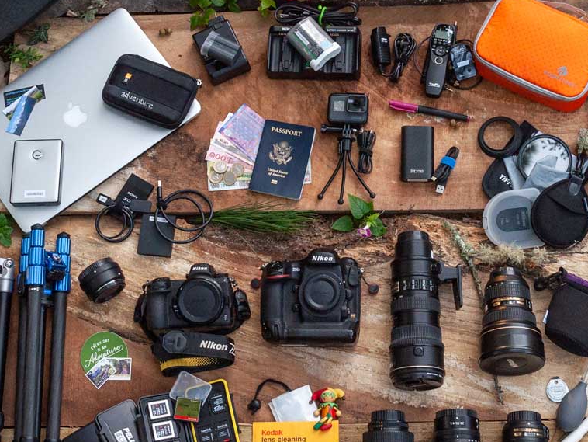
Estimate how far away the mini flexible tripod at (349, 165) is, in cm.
283.8
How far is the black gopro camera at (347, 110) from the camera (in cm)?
283.8
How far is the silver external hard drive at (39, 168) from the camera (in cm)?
284.2
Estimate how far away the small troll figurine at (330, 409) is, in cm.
262.3
